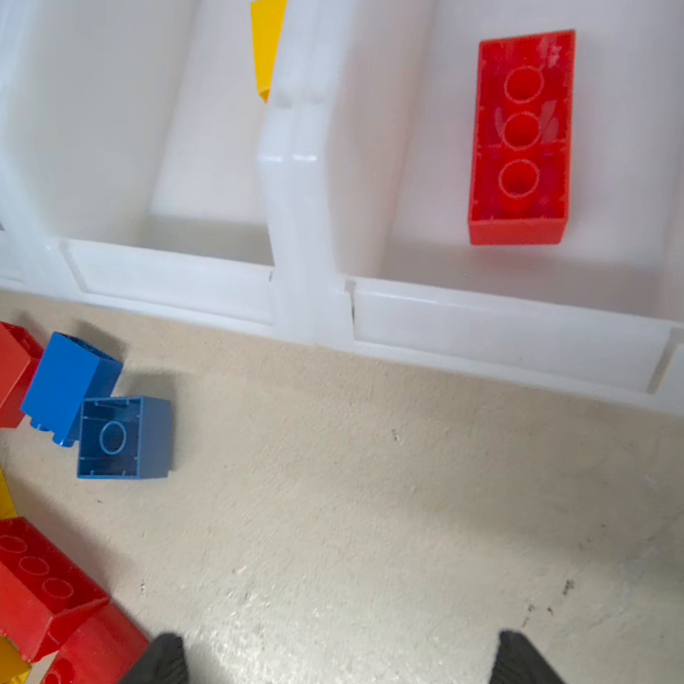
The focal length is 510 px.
the long red lego at (527, 67) width (real) = 1.2 inches
the long red lego at (527, 67) distance to camera = 7.0 inches
